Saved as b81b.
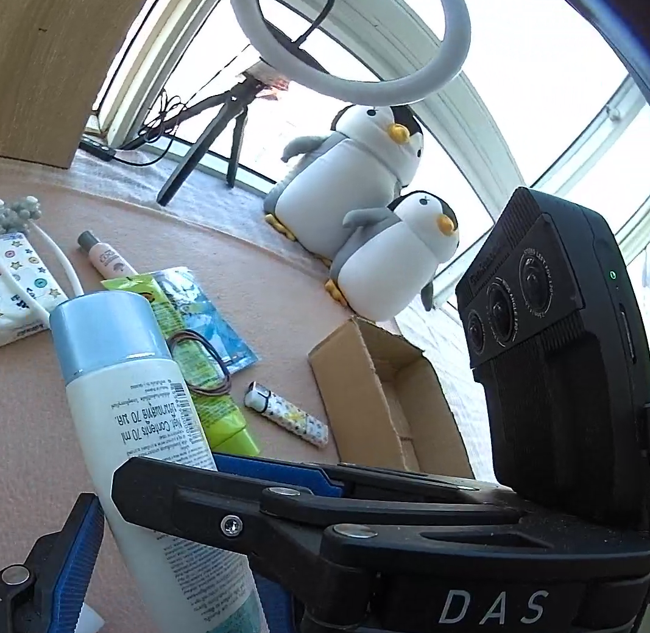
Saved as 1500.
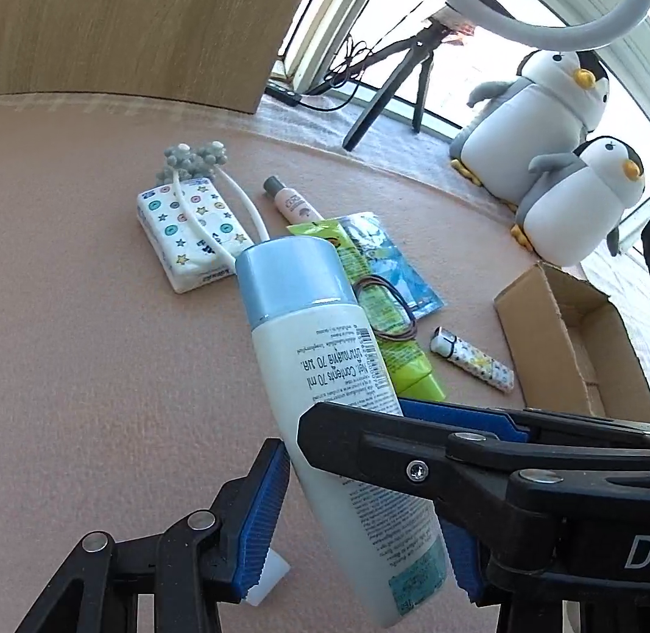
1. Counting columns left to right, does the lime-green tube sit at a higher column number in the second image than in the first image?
yes
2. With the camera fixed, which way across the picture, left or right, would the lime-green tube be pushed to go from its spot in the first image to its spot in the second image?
right
